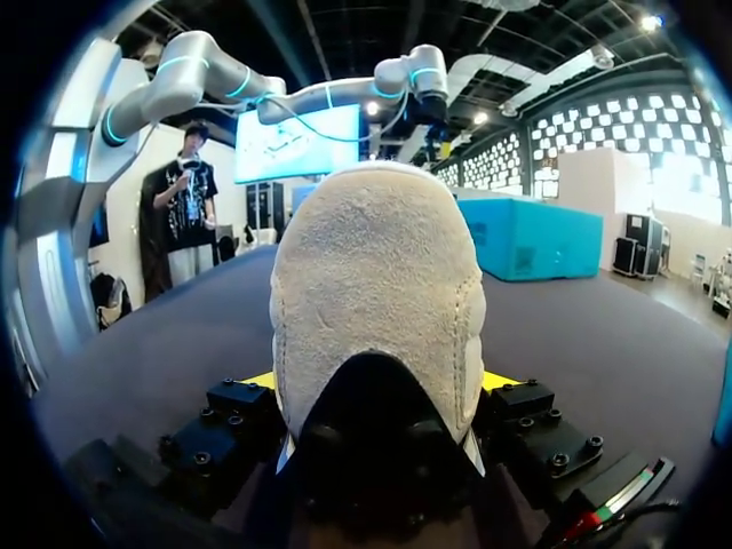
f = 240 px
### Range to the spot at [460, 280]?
roughly 7.3 centimetres

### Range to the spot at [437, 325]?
roughly 6.9 centimetres

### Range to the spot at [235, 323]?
roughly 23.9 centimetres

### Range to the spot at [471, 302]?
roughly 7.3 centimetres

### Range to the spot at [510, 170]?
roughly 517.2 centimetres

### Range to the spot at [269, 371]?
roughly 16.4 centimetres

